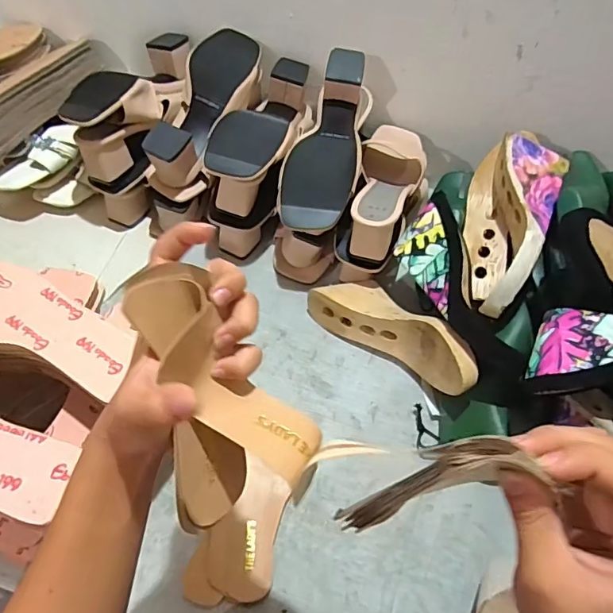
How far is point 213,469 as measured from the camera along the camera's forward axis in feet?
1.021

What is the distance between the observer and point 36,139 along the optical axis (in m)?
0.721

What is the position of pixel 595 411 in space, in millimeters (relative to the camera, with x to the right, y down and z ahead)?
(291, 106, 506)

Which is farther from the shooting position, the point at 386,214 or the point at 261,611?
the point at 386,214

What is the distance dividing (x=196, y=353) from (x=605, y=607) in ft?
0.724

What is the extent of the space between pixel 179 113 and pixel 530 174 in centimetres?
46.5

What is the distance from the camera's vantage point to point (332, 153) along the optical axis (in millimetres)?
624

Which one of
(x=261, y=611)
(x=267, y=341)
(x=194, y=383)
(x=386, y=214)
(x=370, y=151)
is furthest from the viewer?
(x=370, y=151)

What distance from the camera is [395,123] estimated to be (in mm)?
749

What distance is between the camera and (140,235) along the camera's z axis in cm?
74.9

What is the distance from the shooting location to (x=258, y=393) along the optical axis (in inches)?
12.37

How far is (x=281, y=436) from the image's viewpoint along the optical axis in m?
0.292

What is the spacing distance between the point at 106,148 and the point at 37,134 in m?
0.164

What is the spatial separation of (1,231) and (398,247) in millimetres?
576

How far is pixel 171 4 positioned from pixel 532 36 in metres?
0.475

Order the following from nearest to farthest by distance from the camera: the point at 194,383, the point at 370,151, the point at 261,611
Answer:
the point at 194,383 → the point at 261,611 → the point at 370,151

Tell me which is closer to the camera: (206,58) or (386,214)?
(386,214)

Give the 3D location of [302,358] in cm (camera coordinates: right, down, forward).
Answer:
(-0.5, 6.6, 64.4)

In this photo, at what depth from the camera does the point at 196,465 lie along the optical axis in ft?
0.972

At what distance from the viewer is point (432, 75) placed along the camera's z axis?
0.675 meters

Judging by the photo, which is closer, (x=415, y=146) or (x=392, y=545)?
(x=392, y=545)

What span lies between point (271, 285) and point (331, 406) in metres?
0.192

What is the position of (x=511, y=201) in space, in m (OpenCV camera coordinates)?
(0.246, -0.126, 0.604)
